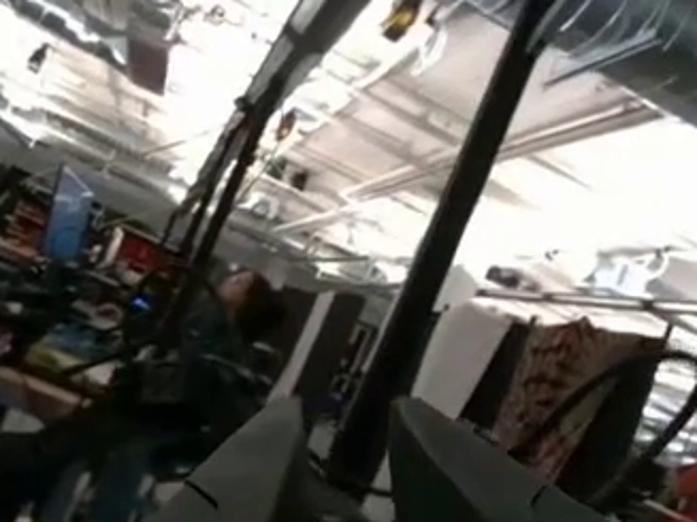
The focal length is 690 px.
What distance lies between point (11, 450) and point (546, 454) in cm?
256.3

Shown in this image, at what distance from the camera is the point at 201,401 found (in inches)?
20.94

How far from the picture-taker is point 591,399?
2.797m

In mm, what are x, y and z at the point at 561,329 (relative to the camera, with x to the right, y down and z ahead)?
(967, 319, 3245)

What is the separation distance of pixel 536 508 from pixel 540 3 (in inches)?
31.74

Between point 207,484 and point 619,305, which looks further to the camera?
point 619,305

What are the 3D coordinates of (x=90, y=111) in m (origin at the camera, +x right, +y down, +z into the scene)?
(-1.981, -1.138, 5.215)

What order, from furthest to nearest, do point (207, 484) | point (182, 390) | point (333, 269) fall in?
point (333, 269) > point (182, 390) > point (207, 484)

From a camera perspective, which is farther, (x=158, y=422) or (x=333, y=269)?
(x=333, y=269)

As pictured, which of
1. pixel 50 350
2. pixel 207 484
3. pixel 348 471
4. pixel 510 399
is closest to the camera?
pixel 207 484

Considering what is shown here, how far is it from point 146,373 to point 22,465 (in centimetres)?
26.3

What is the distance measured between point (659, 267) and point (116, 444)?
463.4 centimetres

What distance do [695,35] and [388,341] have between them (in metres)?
2.448

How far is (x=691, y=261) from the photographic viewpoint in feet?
15.293

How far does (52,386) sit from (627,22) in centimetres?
240.2

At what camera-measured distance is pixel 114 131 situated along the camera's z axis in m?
5.246

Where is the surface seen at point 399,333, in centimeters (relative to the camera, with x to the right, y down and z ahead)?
(5.9, 8.8, 83.9)

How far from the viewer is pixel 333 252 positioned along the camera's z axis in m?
5.370

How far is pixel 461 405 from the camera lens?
3719mm

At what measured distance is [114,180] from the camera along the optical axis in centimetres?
523.4

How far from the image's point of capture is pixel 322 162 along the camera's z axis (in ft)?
17.463

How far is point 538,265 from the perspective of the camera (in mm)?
4989
